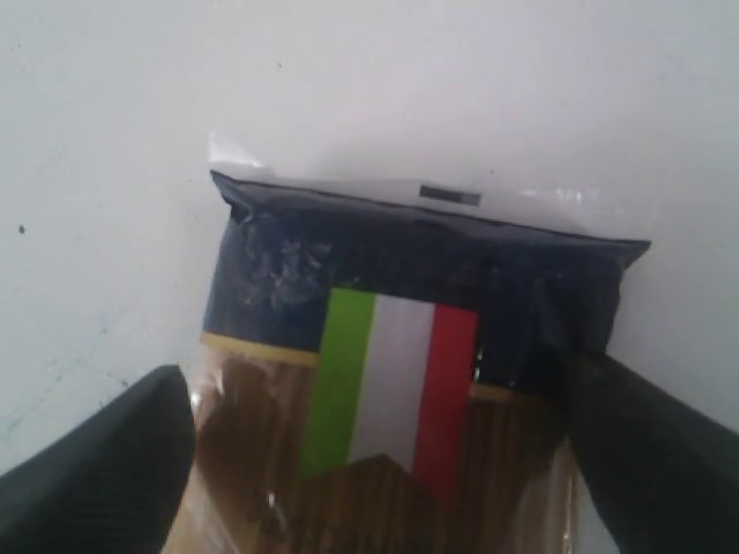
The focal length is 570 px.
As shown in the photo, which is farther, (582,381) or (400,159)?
(400,159)

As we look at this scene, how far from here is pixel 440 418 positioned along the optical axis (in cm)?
10.2

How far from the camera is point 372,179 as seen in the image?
143mm

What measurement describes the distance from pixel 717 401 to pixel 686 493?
0.194ft

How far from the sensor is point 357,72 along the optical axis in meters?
0.149

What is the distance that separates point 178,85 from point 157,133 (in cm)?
1.4

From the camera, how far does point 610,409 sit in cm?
9.8

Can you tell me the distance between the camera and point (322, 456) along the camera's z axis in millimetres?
101

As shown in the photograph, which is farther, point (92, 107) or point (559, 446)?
point (92, 107)

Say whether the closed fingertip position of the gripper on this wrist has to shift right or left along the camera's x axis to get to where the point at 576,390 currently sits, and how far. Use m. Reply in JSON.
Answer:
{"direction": "right", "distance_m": 0.038}

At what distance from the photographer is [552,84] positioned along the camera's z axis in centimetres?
14.3

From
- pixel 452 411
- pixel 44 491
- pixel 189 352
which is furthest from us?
pixel 189 352

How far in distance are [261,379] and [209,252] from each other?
50 millimetres

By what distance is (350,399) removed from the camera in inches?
4.04

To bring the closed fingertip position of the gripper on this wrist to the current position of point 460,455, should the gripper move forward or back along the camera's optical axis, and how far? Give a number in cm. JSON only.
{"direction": "back", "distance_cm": 1.9}

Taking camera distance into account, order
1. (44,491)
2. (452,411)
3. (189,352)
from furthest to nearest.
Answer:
(189,352), (452,411), (44,491)

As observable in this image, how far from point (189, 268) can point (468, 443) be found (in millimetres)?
82

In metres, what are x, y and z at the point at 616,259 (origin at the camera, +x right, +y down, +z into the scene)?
(0.048, 0.001, 0.112)

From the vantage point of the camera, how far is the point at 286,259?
0.108 metres

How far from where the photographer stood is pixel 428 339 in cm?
10.4

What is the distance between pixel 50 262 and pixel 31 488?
87mm

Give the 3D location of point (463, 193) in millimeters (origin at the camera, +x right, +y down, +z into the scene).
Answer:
(24, -15, 140)

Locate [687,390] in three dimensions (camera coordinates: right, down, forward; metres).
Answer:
(0.071, 0.031, 0.127)

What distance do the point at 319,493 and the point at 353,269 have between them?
40 mm

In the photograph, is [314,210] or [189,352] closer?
[314,210]

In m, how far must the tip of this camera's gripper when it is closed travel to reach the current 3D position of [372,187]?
0.055

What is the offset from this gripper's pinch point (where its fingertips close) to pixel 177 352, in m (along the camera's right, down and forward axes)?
(-0.049, -0.009, 0.021)
